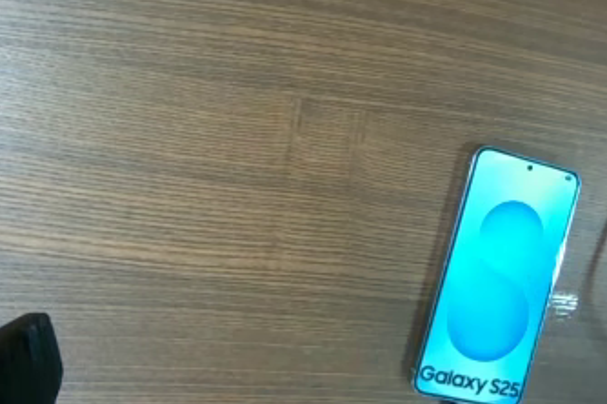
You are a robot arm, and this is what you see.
The true length of the phone @ (x=513, y=224), not its pixel size, is 14.5 cm.
The phone @ (x=513, y=224) lies at roughly 34.1 cm from the camera.
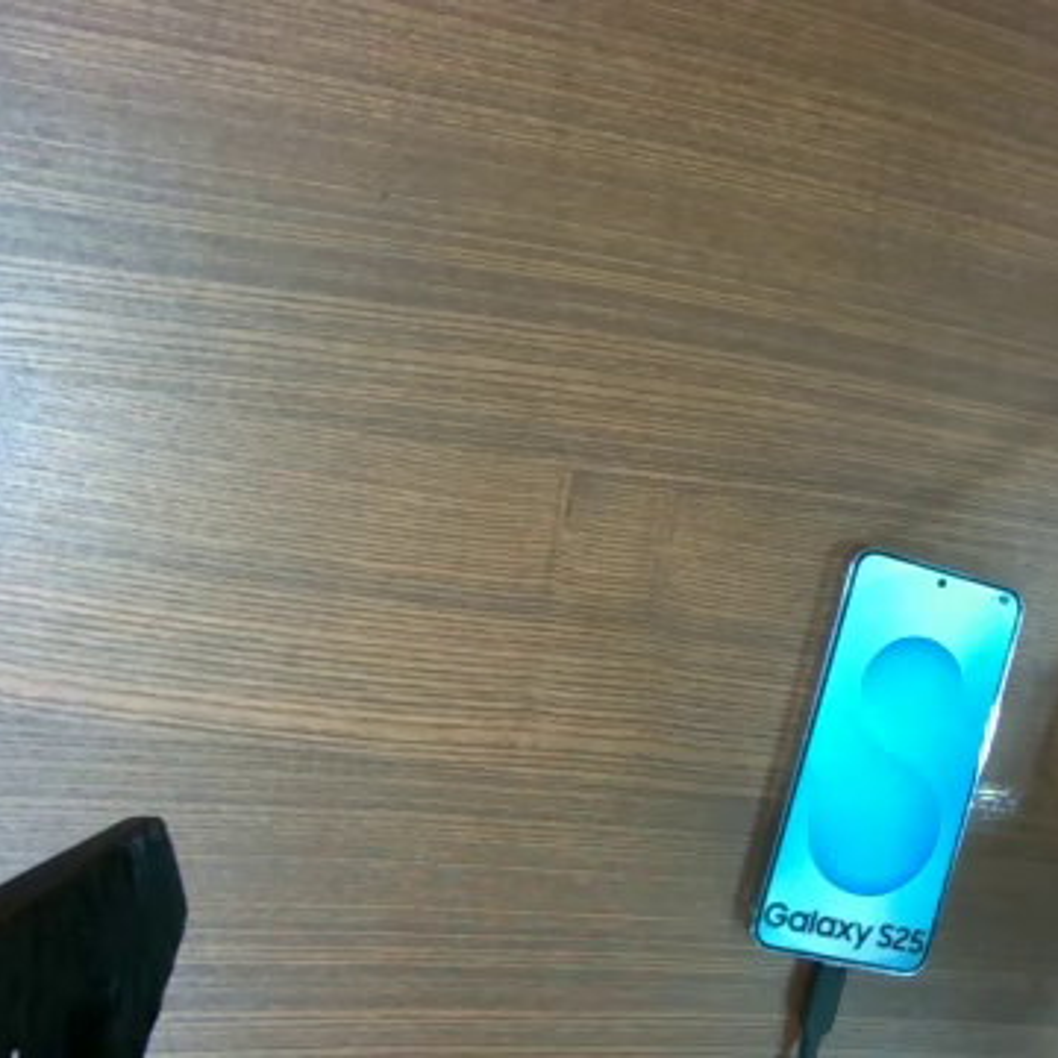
The phone @ (x=921, y=650) lies at roughly 34.1 cm from the camera.
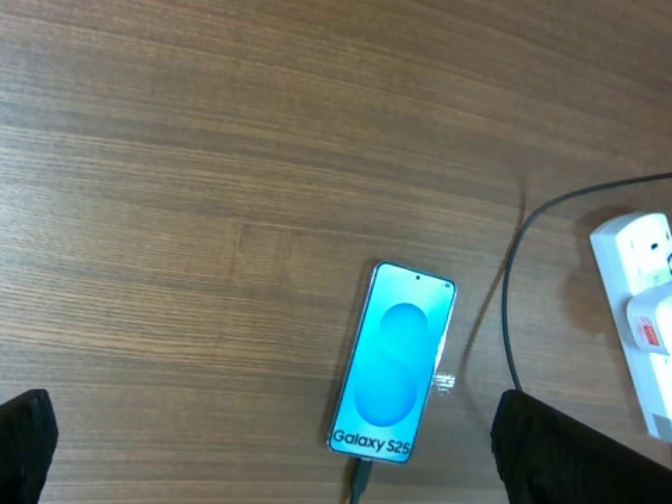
The phone @ (x=408, y=310) lies at roughly 34.1 cm from the camera.
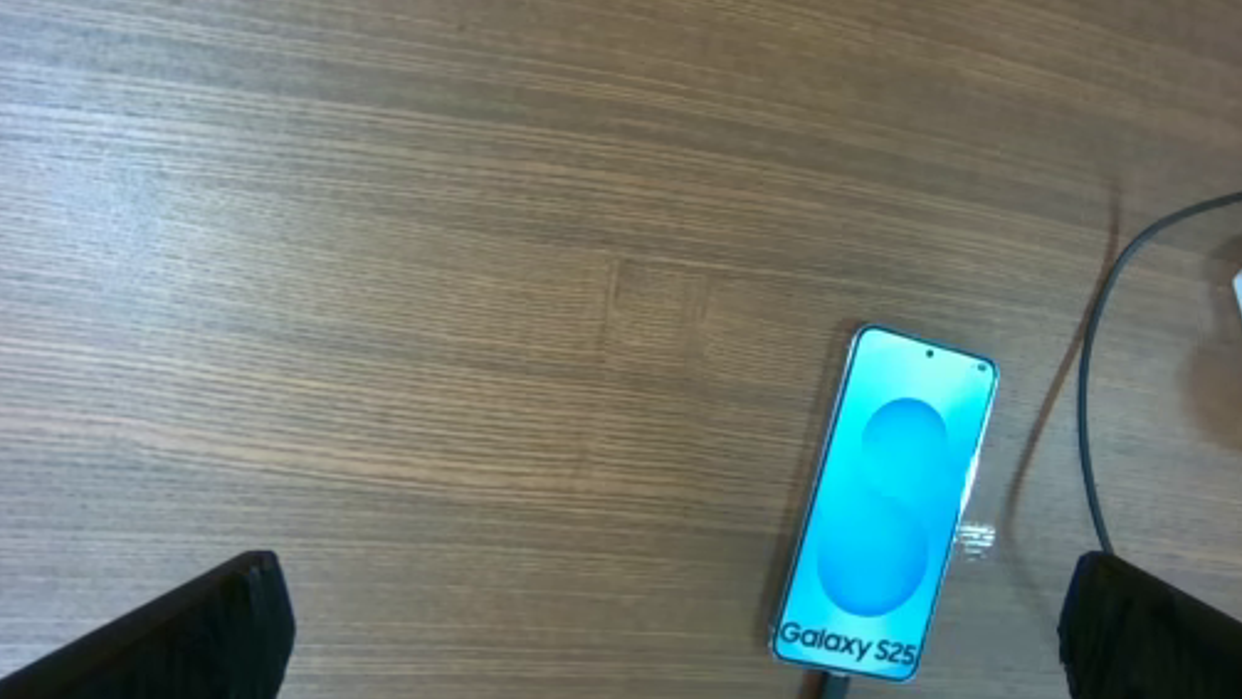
The phone @ (x=912, y=411) lies at roughly 34.1 cm from the camera.
